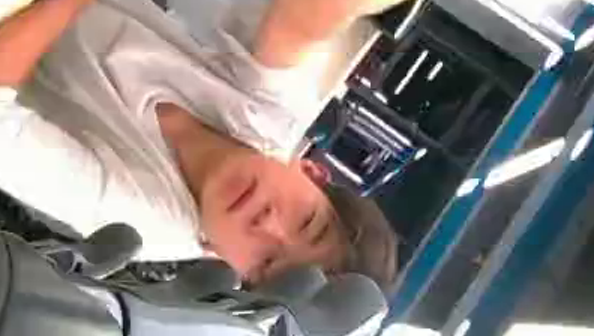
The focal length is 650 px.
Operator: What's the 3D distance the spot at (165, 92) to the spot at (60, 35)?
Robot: 14.8 cm
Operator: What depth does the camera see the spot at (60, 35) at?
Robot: 75.5 cm
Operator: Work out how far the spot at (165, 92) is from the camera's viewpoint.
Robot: 76.9 cm
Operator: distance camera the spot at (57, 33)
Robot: 74.8 cm
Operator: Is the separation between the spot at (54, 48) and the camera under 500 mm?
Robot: No
